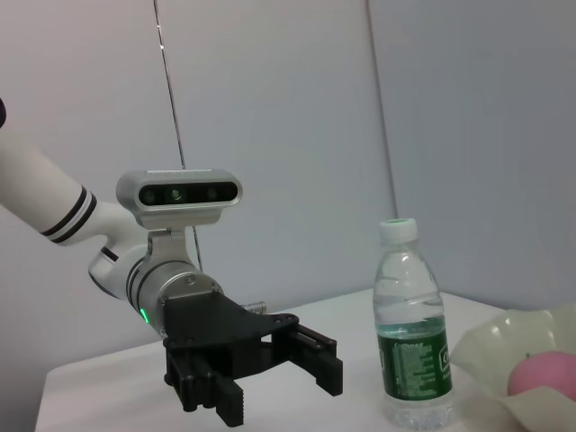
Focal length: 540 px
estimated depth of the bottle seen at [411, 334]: 45.6 centimeters.
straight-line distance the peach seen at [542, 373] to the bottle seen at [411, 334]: 10.1 centimeters.
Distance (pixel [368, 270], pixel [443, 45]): 39.6 centimeters.
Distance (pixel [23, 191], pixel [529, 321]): 49.0 centimeters.
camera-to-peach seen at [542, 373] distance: 42.5 centimeters.
